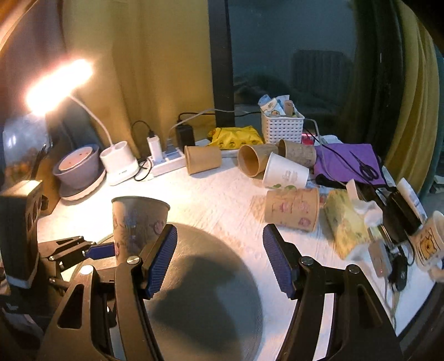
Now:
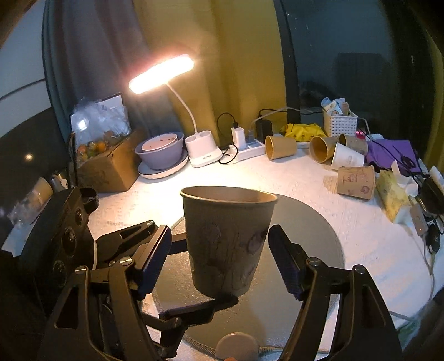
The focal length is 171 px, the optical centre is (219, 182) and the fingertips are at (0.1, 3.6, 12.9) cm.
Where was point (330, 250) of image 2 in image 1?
[249, 304]
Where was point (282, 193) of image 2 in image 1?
[192, 224]
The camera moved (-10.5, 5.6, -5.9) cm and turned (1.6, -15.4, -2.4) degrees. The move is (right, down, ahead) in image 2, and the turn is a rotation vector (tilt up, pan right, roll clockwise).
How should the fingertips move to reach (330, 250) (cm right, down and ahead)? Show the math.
In image 1: (249, 304)
Lens distortion: too large to triangulate
Depth ≈ 21.3 cm
Right of the camera ≈ 17.5 cm
Down from the camera ≈ 10.6 cm
Offset = (right, down, depth) − fingertips = (17.5, 10.6, 21.3) − (0.1, 3.6, 12.9) = (17.4, 7.0, 8.4) cm
If I closed now, would that point be between the fingertips? no
